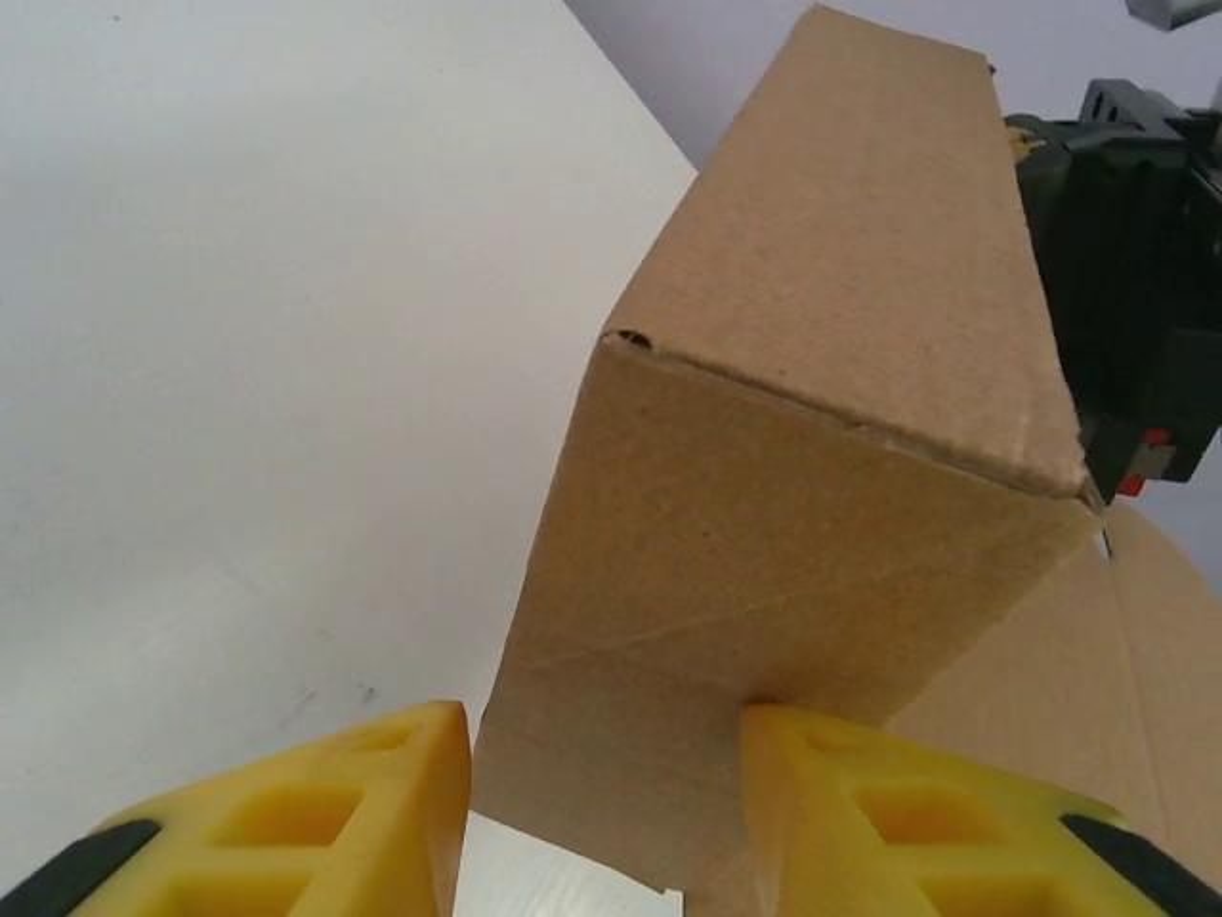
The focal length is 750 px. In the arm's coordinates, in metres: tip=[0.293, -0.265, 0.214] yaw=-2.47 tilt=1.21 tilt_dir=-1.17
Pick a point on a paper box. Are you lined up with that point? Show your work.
Paper box: at (821, 383)
Going straight down, the gripper lands at: (566, 759)
Offset right in the image: about -0.013 m, after correcting for the viewing angle (in raw pixels, the point is right of the landing spot)
Offset up in the image: about 0.014 m
Image right, in the arm's axes = (cos(yaw), sin(yaw)) = (cos(-2.47), sin(-2.47)) = (-0.783, -0.622)
Image up, in the arm's axes = (-sin(yaw), cos(yaw)) = (0.622, -0.783)
Move = offset right * image right + offset up * image up = -0.013 * (-0.783, -0.622) + 0.014 * (0.622, -0.783) = (0.019, -0.003) m
Target = tip + move = (0.293, -0.265) + (0.019, -0.003) = (0.312, -0.268) m
Length of the move = sqrt(0.019^2 + (-0.003)^2) = 0.019 m
Lined up (within 0.02 m)? 0.019 < 0.02, so yes
